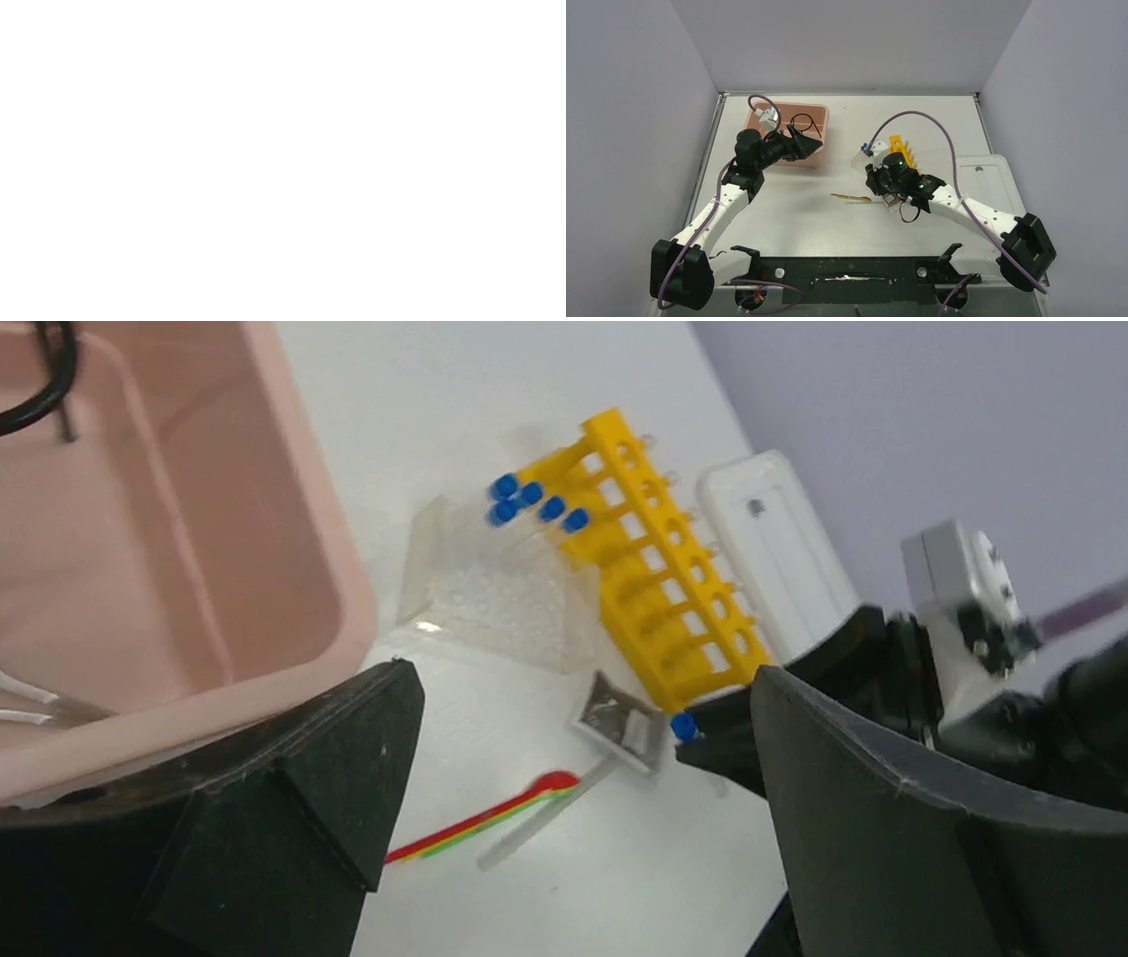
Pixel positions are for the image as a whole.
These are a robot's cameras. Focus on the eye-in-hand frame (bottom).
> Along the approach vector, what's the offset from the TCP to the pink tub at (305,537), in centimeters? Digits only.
8
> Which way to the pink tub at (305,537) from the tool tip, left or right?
left
